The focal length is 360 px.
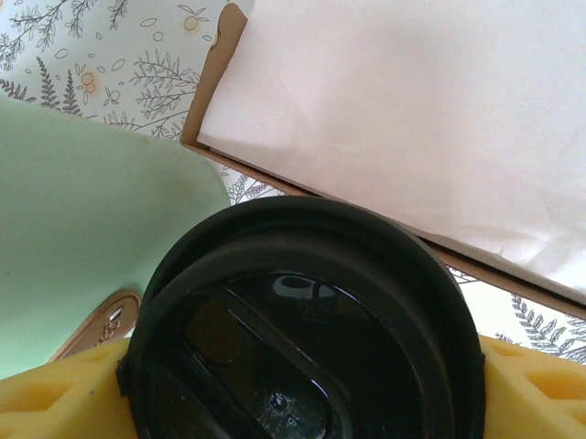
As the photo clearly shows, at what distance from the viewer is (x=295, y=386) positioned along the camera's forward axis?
7.7 centimetres

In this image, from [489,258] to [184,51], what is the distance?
195 millimetres

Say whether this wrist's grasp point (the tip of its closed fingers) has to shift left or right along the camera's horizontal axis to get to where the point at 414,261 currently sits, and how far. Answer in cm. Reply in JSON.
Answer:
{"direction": "right", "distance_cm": 2.5}

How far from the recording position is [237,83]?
0.156m

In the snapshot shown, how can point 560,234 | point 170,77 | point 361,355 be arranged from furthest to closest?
point 170,77 → point 560,234 → point 361,355

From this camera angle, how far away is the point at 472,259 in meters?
0.136

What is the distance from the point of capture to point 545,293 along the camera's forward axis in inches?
5.10

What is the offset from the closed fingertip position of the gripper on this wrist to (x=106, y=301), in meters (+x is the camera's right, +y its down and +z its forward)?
(-0.064, -0.008, 0.025)

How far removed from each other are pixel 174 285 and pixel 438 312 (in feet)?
0.189

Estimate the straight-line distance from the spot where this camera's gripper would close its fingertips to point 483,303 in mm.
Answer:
123

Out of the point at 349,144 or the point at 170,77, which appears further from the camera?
the point at 170,77

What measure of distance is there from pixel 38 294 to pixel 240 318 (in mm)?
58

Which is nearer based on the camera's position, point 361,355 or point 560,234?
point 361,355

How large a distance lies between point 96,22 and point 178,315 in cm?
23.0

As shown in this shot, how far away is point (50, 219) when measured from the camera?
0.312 ft

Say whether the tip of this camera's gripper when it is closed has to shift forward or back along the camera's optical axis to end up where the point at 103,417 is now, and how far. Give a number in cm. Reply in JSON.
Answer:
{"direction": "back", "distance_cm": 2.2}

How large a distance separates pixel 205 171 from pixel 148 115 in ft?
0.207

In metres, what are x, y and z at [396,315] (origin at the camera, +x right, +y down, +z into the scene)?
(0.019, 0.018, 0.068)

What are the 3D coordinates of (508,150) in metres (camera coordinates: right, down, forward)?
(0.079, -0.026, 0.132)

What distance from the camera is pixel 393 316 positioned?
0.068 m

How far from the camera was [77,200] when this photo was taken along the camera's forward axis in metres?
0.104

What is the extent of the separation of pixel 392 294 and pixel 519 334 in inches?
5.58

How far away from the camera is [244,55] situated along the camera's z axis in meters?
0.155

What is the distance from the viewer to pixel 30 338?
0.093 meters

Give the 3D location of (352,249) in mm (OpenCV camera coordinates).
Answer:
(12, 6, 77)

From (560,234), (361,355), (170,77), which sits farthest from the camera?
(170,77)

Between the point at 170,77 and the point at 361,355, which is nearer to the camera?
the point at 361,355
